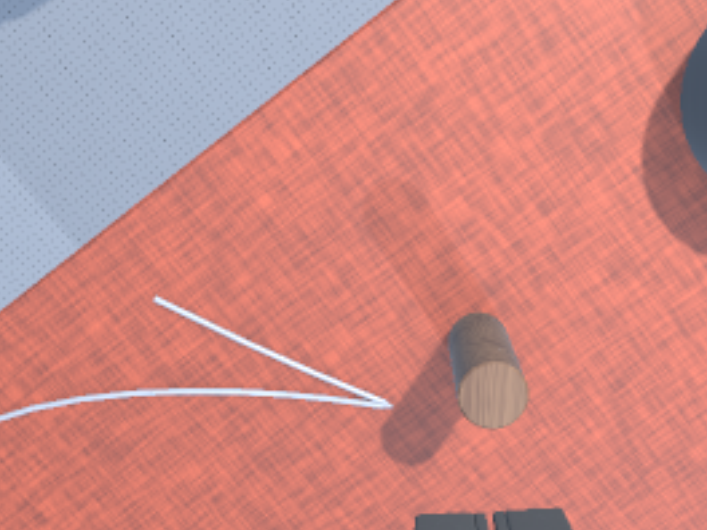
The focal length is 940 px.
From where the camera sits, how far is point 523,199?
0.440 meters

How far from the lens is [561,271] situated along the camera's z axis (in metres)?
0.447

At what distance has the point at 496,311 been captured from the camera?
453mm

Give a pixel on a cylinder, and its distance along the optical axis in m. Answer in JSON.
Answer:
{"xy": [486, 373], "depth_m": 0.378}

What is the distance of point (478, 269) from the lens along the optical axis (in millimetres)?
449

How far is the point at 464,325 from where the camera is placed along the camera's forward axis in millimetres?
439

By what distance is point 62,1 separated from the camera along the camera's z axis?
133.8 centimetres

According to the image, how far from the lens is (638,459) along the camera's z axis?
465 mm
